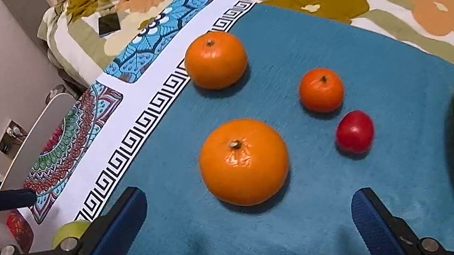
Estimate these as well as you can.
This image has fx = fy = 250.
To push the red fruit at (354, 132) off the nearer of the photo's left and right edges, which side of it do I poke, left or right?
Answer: left
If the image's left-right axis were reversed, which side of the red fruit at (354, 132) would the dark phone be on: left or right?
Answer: right
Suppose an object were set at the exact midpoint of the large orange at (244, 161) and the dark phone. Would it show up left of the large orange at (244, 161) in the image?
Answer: yes
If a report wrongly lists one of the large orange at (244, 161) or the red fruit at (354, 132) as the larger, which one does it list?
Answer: the red fruit
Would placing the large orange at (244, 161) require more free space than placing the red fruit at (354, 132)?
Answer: yes
